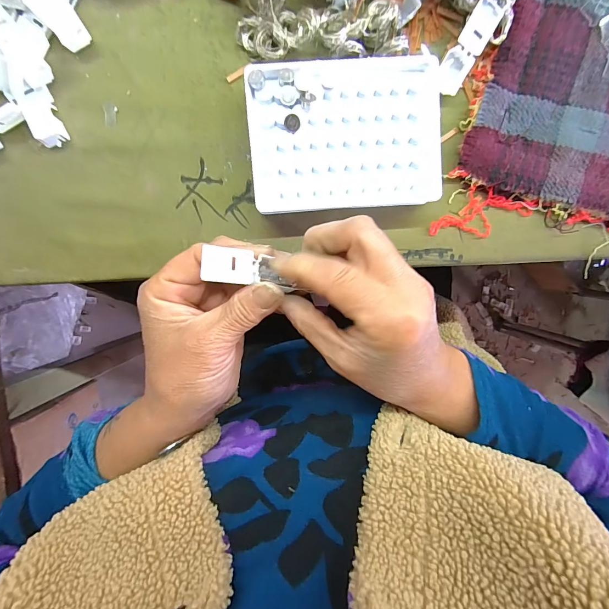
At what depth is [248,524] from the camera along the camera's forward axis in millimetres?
196

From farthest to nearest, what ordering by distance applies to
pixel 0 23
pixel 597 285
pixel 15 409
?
pixel 597 285
pixel 15 409
pixel 0 23

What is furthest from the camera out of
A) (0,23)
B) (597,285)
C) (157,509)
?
(597,285)

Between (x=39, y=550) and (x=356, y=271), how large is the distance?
23.2 centimetres

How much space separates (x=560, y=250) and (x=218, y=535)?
0.32 m

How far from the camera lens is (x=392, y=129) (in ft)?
0.75

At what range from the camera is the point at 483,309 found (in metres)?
1.03

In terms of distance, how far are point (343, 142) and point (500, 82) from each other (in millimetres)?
123

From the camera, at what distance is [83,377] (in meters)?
0.52

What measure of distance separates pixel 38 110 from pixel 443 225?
0.30 metres

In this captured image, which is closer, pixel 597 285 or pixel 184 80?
pixel 184 80

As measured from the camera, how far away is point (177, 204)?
25.5 cm

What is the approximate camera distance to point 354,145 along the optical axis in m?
0.23

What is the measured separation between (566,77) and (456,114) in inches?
2.97

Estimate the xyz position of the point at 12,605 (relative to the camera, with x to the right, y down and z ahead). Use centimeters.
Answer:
(-14.0, 14.6, 16.2)

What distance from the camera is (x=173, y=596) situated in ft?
0.55

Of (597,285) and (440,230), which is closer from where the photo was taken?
(440,230)

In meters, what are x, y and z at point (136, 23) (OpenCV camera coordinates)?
(-0.118, -0.200, 0.241)

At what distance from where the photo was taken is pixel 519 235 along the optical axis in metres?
0.26

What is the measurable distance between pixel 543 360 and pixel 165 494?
4.015 feet

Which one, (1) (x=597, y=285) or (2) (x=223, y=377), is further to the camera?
(1) (x=597, y=285)

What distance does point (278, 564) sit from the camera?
0.18 m

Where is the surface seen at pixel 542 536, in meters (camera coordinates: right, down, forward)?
(0.109, 0.106, 0.145)
